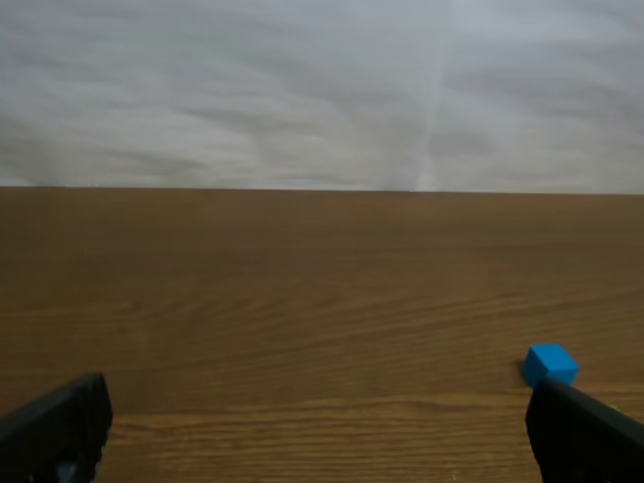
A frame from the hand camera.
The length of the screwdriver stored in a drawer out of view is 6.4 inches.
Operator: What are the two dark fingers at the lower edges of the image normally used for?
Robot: They are normally used for grasping and holding objects.
Operator: Which is nearer in depth, point 197,124 or point 203,348?
Robot: point 203,348
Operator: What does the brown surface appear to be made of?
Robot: Wood or a wood-look material.
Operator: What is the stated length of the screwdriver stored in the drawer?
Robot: The stated length of the screwdriver is 6.4 inches.
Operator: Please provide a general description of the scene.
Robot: A brown surface with visible grain fills the lower part of the view, and a pale, slightly wrinkled backdrop lies behind it. A small blue cube rests on the surface towards the right. Two dark gripper fingers enter from the lower left and lower right edges.
